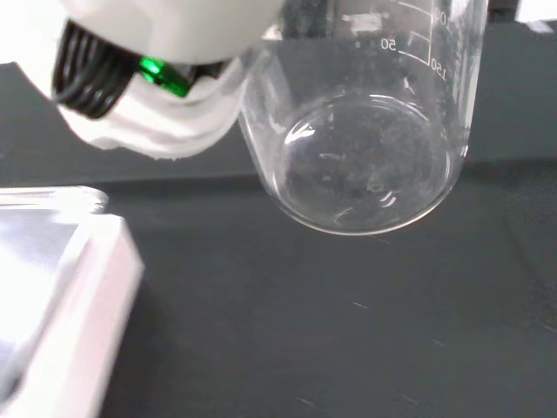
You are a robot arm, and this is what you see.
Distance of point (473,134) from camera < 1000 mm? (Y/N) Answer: Y.
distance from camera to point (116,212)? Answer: 442 mm.
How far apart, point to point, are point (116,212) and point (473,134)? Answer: 334 mm.
